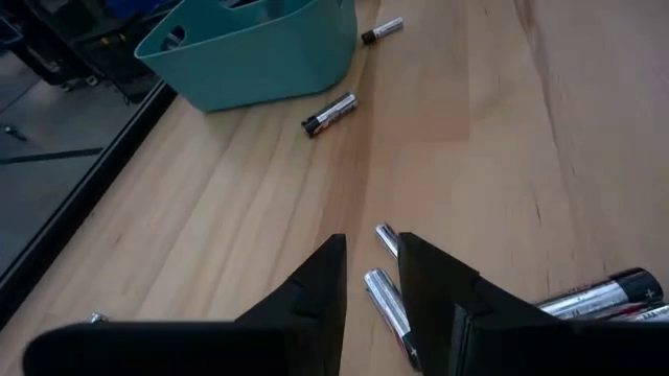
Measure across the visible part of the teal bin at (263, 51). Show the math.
True size ≈ 20.4 cm
Edge pixels: (135, 55), (351, 55)
Size in pixels = 351 - 135 = 216 px
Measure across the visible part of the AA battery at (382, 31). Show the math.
True size ≈ 4.3 cm
Edge pixels: (363, 40), (402, 22)
Size in pixels = sqrt((402 - 363)^2 + (40 - 22)^2) = 43 px
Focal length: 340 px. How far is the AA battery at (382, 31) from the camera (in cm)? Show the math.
Depth = focal length * true size / size in pixels = 340 * 4.3 / 43 = 34.0 cm
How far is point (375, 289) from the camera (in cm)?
16.9
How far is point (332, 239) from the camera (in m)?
0.100
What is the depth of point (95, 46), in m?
2.307
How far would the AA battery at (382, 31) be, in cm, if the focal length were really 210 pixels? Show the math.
Depth = focal length * true size / size in pixels = 210 * 4.3 / 43 = 21.0 cm
